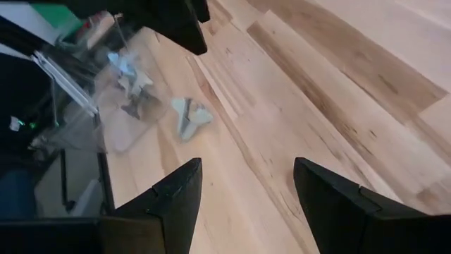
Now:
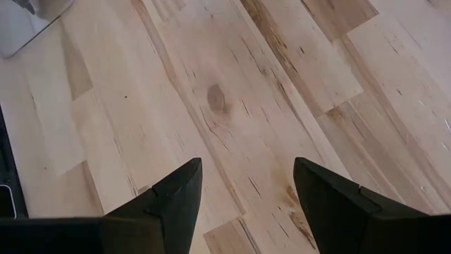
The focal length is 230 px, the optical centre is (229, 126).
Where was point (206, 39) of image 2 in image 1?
[278, 130]
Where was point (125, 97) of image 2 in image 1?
[211, 183]
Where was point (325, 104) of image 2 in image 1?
[412, 185]
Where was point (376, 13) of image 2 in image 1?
[446, 93]
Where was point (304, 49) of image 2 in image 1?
[375, 132]
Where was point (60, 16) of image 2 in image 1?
[157, 120]
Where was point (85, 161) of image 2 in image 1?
hidden
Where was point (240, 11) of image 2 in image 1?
[306, 103]
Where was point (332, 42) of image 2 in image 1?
[404, 124]
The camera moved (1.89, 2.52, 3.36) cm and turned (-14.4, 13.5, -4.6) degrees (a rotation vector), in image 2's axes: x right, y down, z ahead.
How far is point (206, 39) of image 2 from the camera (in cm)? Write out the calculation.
In image 1: (278, 130)
Lens distortion: small
Corrected for the turn = (278, 130) rotated by (14.4, -13.5, 4.6) degrees = (225, 73)
Disparity in y = 73 - 39 = 34 px
Pixels from centre = 73 - 126 = -53 px
Depth = (focal length * move down - pixels from centre * move ahead) / disparity = (230 * 2.52 - (-53) * 3.36) / 34 = (579.6 - (-178.08)) / 34 = 757.68 / 34 = 22.3 cm
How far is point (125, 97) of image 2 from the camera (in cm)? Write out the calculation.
In image 1: (211, 183)
Lens distortion: small
Corrected for the turn = (211, 183) rotated by (14.4, -13.5, 4.6) degrees = (153, 121)
Disparity in x = 153 - 125 = 28 px
Pixels from centre = 153 - 229 = -76 px
Depth = (focal length * move right - pixels from centre * move ahead) / disparity = (230 * 1.89 - (-76) * 3.36) / 28 = (434.7 - (-255.36)) / 28 = 690.06 / 28 = 24.6 cm
